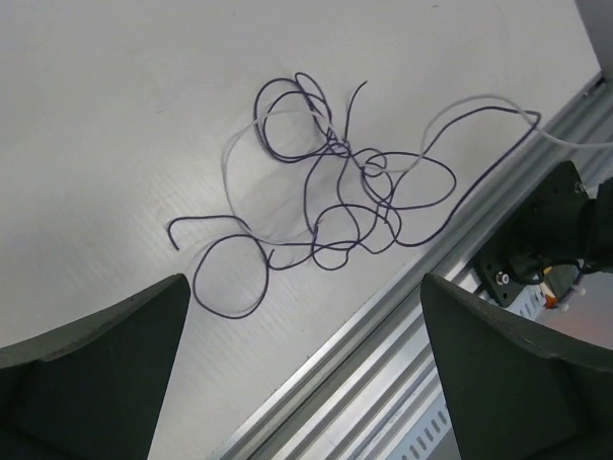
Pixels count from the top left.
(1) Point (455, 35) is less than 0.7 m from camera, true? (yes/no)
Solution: Yes.
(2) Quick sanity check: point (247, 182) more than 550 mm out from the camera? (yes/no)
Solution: No.
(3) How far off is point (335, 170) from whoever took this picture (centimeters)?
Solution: Close to 34.6 cm.
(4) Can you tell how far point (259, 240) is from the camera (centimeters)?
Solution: Point (259, 240) sits about 31.5 cm away.
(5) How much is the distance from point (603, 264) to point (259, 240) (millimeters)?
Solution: Best guess: 309 mm.
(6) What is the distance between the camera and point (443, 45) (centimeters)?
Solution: 40.4 cm.
